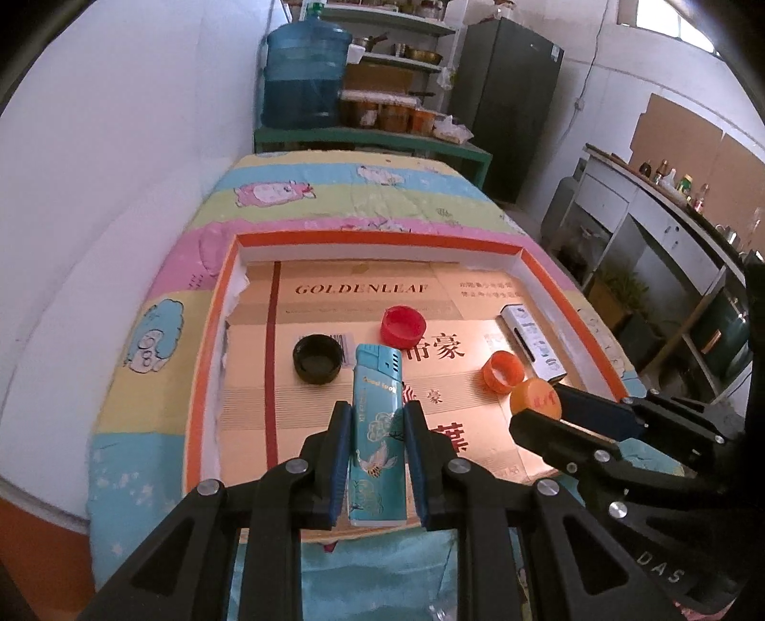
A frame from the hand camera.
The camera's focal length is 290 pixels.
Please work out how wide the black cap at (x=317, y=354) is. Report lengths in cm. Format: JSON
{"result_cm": 2.9}
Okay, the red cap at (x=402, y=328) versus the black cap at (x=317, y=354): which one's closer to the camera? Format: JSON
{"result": "black cap"}
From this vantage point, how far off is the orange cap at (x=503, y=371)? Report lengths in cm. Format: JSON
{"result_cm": 19.6}
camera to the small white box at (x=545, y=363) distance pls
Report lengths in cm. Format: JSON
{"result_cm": 20.3}
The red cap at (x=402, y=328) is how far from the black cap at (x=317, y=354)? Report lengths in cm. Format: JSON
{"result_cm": 6.5}
